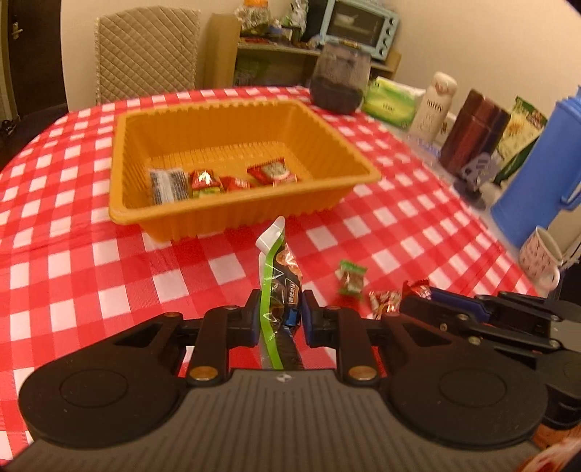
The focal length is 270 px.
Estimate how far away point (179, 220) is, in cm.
23.0
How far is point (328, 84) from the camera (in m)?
0.536
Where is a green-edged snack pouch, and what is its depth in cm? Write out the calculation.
Pixel: (352, 282)
Opposite edges: (340, 276), (364, 281)
Size in the image = √((364 − 340)² + (281 − 276)²) = 25 px
Actual size ≈ 2.4 cm
Depth = focal length × actual size / size in the image = 270 × 2.4 / 25 = 25.9 cm
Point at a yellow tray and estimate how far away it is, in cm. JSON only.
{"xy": [224, 138], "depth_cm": 38.4}
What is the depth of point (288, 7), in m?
1.076
